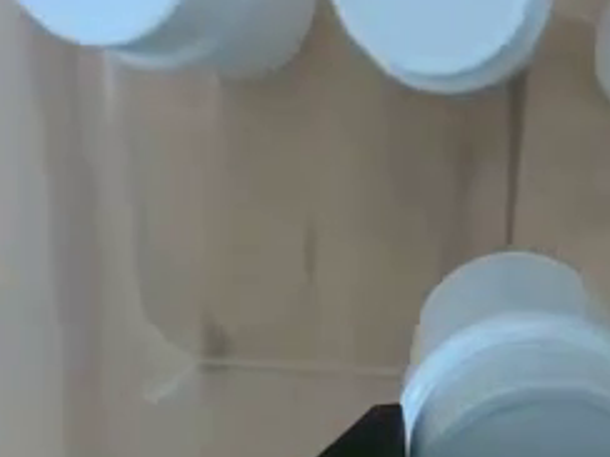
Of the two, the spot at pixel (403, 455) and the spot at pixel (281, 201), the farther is the spot at pixel (281, 201).
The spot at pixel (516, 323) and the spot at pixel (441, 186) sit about 0.113 m from each other.
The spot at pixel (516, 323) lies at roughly 0.107 m from the camera.
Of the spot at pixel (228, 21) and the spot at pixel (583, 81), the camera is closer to the spot at pixel (228, 21).
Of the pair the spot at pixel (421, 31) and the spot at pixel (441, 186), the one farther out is the spot at pixel (441, 186).
